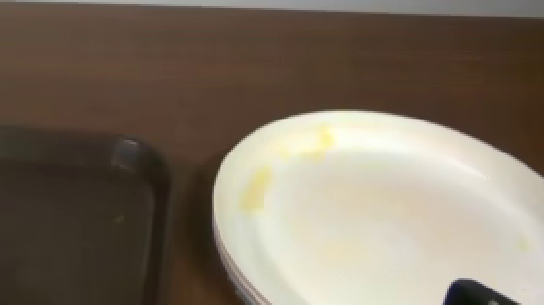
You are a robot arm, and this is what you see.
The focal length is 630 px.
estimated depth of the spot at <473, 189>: 40 centimetres.
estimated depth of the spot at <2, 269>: 31 centimetres.
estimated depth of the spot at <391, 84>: 51 centimetres.
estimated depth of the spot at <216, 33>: 56 centimetres.
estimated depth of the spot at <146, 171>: 38 centimetres.
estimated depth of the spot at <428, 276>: 35 centimetres.
